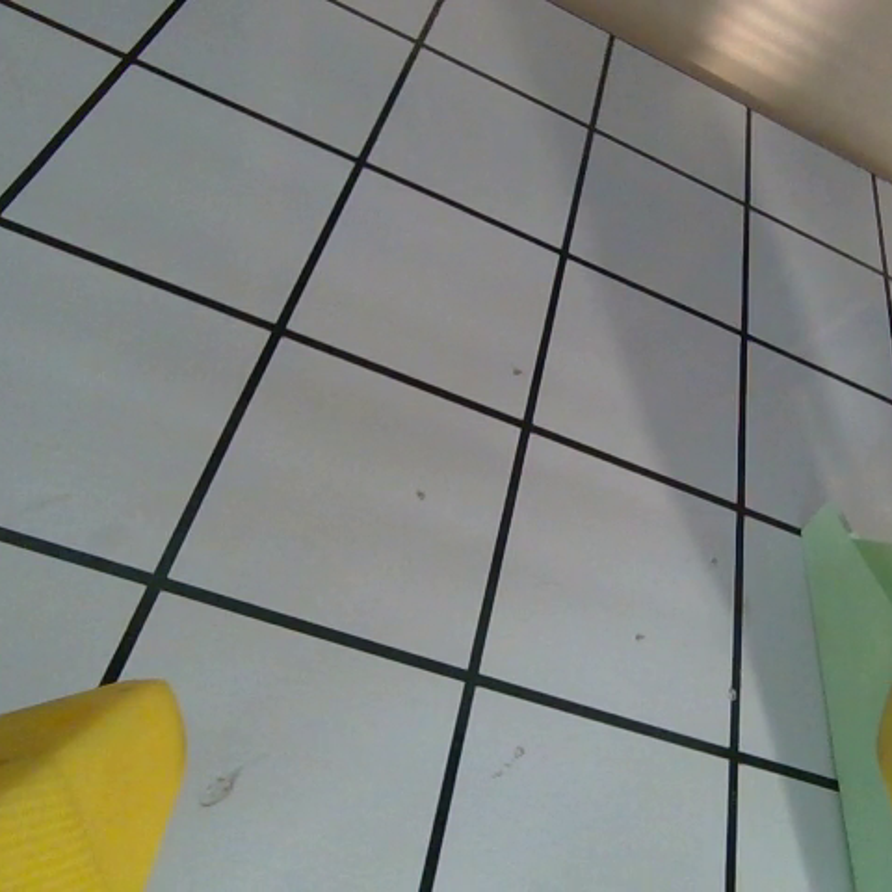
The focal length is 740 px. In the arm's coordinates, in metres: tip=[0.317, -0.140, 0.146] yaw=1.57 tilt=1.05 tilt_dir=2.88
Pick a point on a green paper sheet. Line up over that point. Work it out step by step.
Green paper sheet: pixel (887, 599)
Going straight down, the gripper lands at: (328, 804)
Offset right in the picture ≈ 0.201 m
Offset up in the picture ≈ 0.076 m
Picture right, in the arm's axes = (cos(yaw), sin(yaw)) = (cos(1.57), sin(1.57)) = (0.001, 1.000)
Picture up, in the arm's axes = (-sin(yaw), cos(yaw)) = (-1.000, 0.001)
Move = offset right × picture right + offset up × picture up = 0.201 × (0.001, 1.000) + 0.076 × (-1.000, 0.001) = (-0.076, 0.201) m
Target = tip + move = (0.317, -0.140) + (-0.076, 0.201) = (0.241, 0.061) m
Length of the move = √((-0.076)² + 0.201²) = 0.215 m
Lined up to begin with (within 0.02 m)? 0.215 ≥ 0.02, so no
